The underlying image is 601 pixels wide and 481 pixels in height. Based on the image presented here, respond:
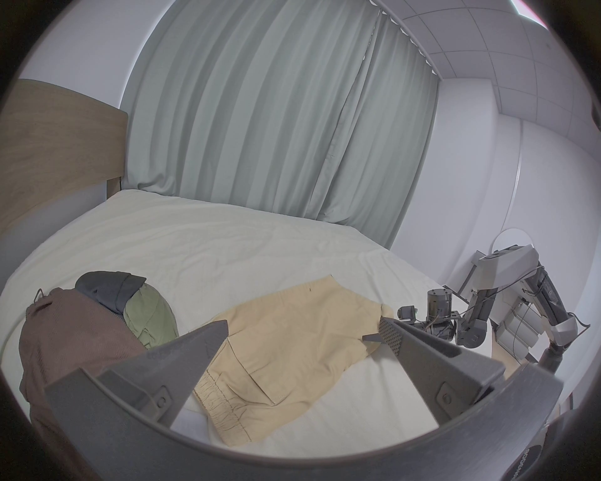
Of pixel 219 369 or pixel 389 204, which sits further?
pixel 389 204

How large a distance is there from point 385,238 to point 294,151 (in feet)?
5.179

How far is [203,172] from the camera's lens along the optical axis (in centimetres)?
91.5

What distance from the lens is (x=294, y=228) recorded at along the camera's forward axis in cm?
99.3

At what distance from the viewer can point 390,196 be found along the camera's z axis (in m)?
1.696

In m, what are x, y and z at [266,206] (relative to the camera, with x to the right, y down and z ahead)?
(-0.261, -0.266, 1.212)

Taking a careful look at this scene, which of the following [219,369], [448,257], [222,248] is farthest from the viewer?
[448,257]

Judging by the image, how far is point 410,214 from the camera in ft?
5.988

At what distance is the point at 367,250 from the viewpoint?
3.391 ft

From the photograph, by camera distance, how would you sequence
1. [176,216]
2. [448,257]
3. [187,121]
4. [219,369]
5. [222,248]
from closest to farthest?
[219,369] < [222,248] < [176,216] < [187,121] < [448,257]

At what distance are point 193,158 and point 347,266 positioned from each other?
3.594 feet

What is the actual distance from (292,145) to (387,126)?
1.004 m

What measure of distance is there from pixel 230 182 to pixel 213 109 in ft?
1.621

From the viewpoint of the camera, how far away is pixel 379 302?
492mm

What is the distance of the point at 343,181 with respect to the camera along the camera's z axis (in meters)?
1.364

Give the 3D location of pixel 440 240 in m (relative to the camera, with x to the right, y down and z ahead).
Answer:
(1.740, -0.017, 1.626)

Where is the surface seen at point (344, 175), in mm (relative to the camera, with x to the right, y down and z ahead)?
(384, -577, 1337)

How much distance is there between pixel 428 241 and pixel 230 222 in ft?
7.139

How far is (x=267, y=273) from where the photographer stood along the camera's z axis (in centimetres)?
47.1

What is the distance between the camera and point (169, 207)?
65.6 centimetres

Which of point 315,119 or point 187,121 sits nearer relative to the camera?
point 187,121

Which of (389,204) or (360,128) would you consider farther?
(389,204)

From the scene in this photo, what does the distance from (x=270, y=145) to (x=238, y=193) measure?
0.400 m
